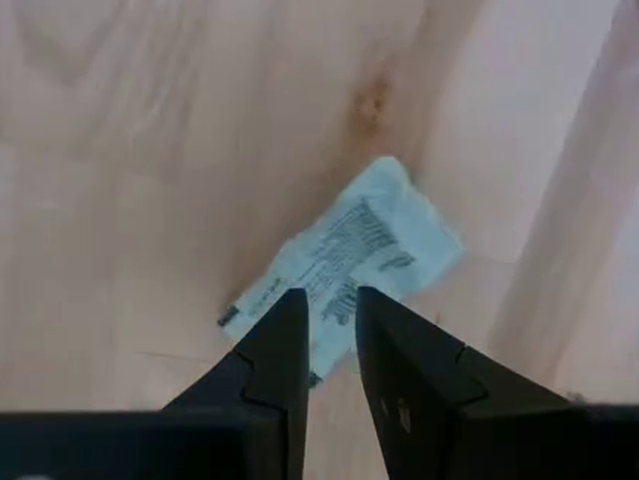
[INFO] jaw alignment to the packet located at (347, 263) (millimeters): right 7 / up 1
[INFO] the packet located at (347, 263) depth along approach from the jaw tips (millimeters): 19
